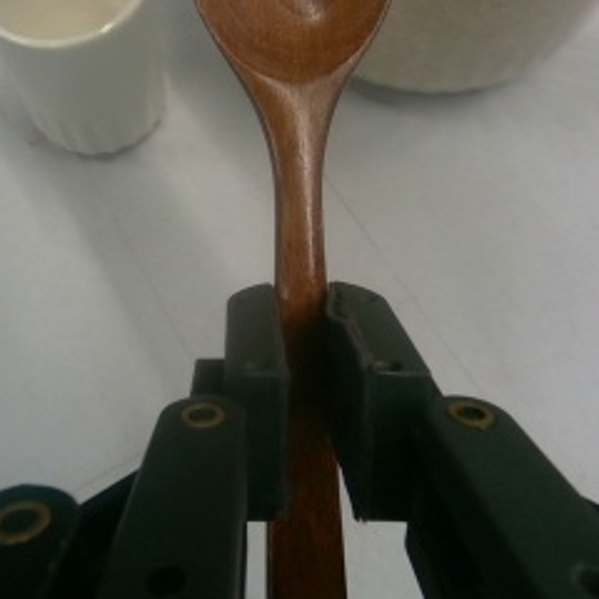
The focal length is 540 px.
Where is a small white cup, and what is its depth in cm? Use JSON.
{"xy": [76, 46], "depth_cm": 18.1}
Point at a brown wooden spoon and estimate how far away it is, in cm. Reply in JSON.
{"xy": [293, 43], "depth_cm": 9.2}
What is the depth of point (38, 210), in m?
0.236
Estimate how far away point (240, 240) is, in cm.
23.4
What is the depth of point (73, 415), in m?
0.208
